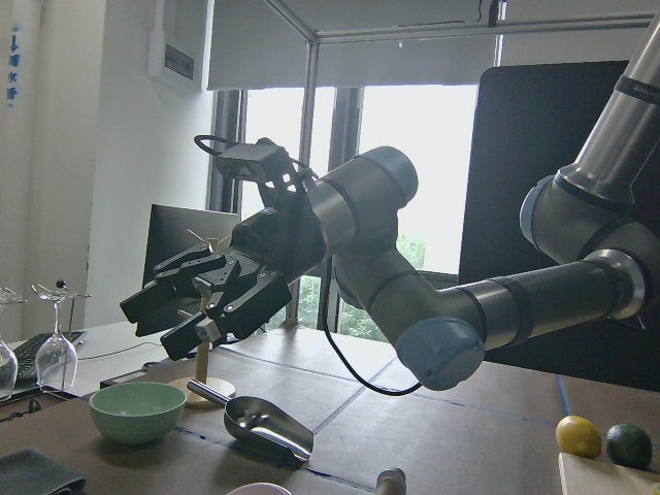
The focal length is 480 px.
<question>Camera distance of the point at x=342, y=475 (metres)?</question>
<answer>around 0.666 m</answer>
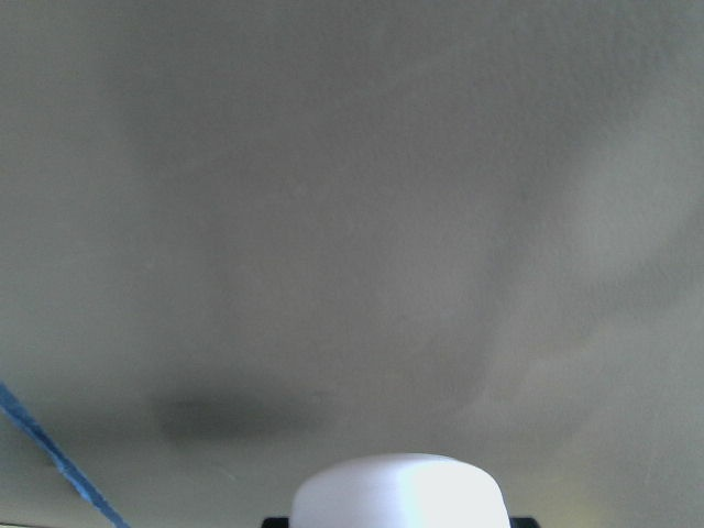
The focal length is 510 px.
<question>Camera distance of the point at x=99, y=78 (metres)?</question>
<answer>around 0.087 m</answer>
